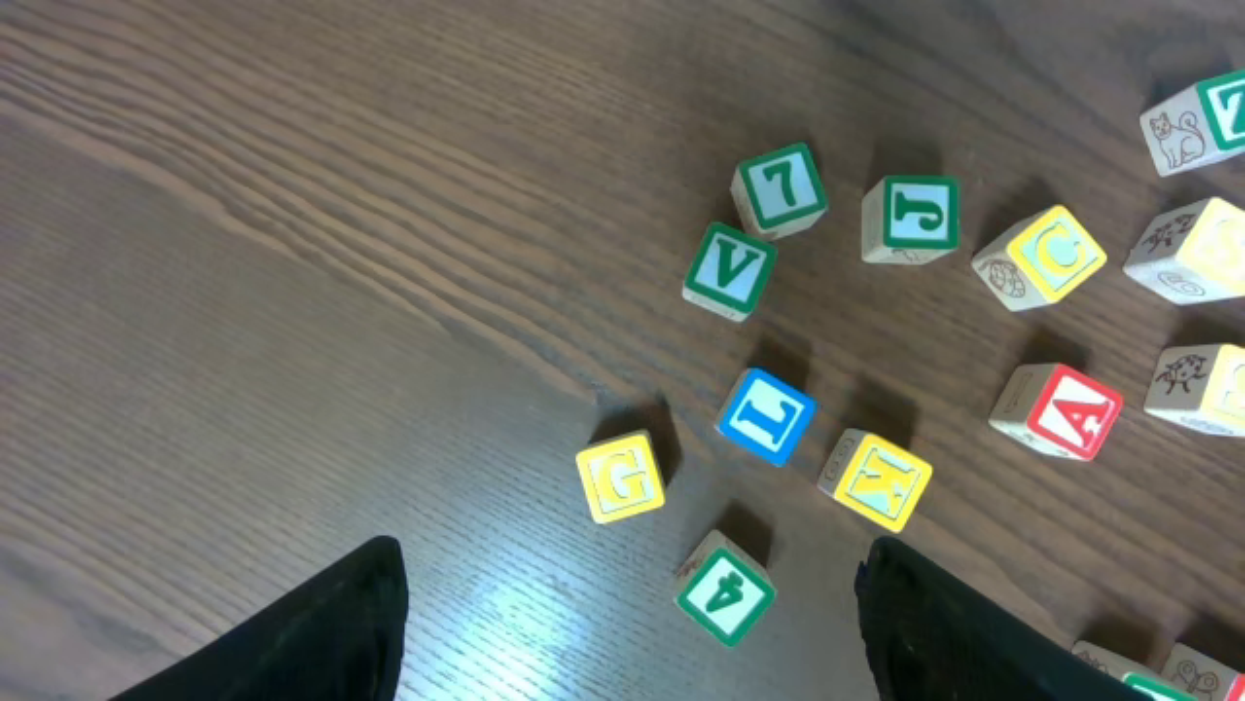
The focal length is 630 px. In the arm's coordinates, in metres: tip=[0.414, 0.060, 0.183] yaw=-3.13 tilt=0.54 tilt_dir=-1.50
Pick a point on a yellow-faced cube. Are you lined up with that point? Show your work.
Yellow-faced cube: pixel (619, 476)
Spot straight below the gripper: (638, 469)
Offset right in the image ≈ -0.007 m
Offset up in the image ≈ -0.003 m
Image right, in the arm's axes = (cos(yaw), sin(yaw)) = (cos(-3.13), sin(-3.13)) = (-1.000, -0.012)
Image up, in the arm's axes = (-sin(yaw), cos(yaw)) = (0.012, -1.000)
Move = offset right × image right + offset up × image up = -0.007 × (-1.000, -0.012) + (-0.003) × (0.012, -1.000) = (0.007, 0.003) m
Target = tip + move = (0.414, 0.060) + (0.007, 0.003) = (0.421, 0.063) m
Length of the move = √(0.007² + 0.003²) = 0.008 m
Lined up (within 0.02 m)? 0.008 < 0.02, so yes
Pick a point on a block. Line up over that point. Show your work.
Block: pixel (1035, 263)
Spot straight below the gripper: (638, 469)
Offset right in the image ≈ 0.158 m
Offset up in the image ≈ 0.083 m
Image right, in the arm's axes = (cos(yaw), sin(yaw)) = (cos(-3.13), sin(-3.13)) = (-1.000, -0.012)
Image up, in the arm's axes = (-sin(yaw), cos(yaw)) = (0.012, -1.000)
Move = offset right × image right + offset up × image up = 0.158 × (-1.000, -0.012) + 0.083 × (0.012, -1.000) = (-0.157, -0.085) m
Target = tip + move = (0.414, 0.060) + (-0.157, -0.085) = (0.257, -0.025) m
Length of the move = √((-0.157)² + (-0.085)²) = 0.179 m
Already lined up (within 0.02 m)? 0.179 ≥ 0.02, so no
